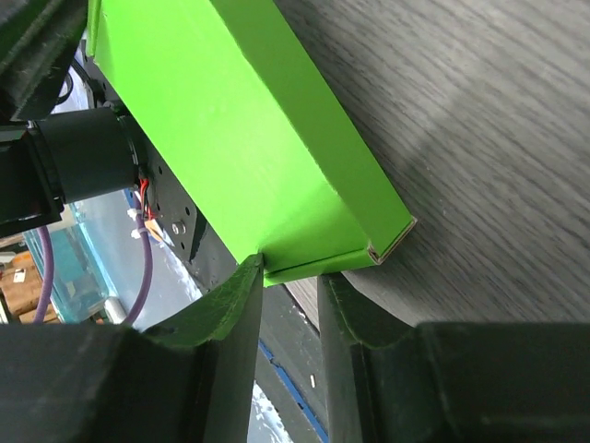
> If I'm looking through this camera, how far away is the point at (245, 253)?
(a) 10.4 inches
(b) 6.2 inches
b
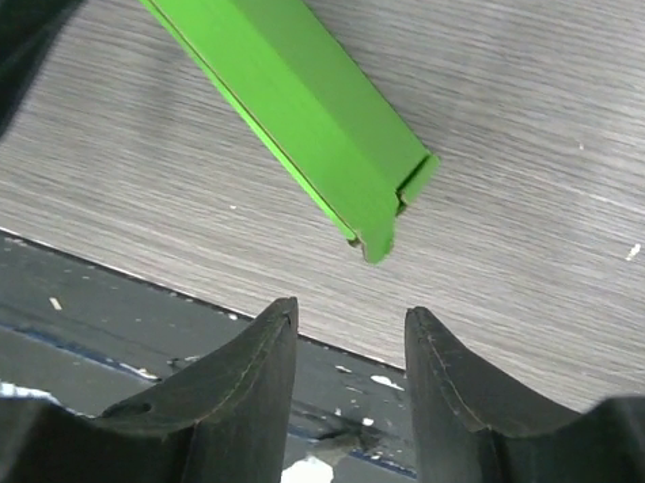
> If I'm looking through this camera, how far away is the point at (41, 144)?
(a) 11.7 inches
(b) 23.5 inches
a
